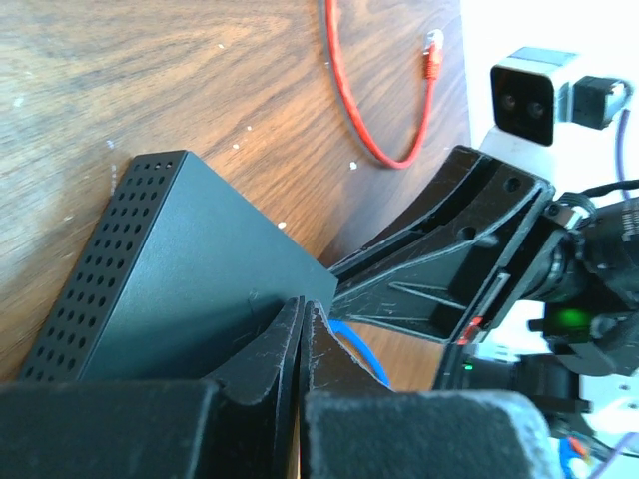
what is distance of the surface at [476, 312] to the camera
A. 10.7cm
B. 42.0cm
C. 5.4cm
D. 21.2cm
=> D. 21.2cm
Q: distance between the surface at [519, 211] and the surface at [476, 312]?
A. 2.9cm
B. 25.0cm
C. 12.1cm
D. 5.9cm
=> D. 5.9cm
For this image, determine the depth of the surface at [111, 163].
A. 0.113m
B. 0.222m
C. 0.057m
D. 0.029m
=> A. 0.113m
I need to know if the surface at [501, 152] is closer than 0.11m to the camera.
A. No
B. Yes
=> A. No
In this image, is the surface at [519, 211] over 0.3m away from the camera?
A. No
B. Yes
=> A. No
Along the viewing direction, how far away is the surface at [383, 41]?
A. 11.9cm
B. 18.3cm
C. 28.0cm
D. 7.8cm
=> C. 28.0cm
